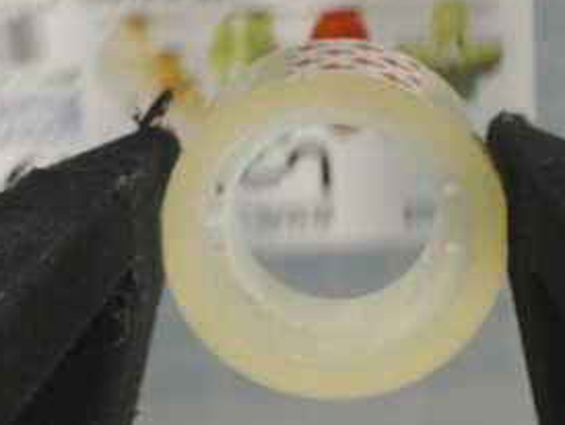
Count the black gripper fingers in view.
Two
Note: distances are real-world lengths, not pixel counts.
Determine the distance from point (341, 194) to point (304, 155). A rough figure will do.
1 cm.
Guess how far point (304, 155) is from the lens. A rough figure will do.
22 cm.
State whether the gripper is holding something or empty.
Holding something
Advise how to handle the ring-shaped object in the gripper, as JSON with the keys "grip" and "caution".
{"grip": "Hold it by opposite sides of its outer rim", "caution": "Squeeze gently so it doesn't deform or slip out"}
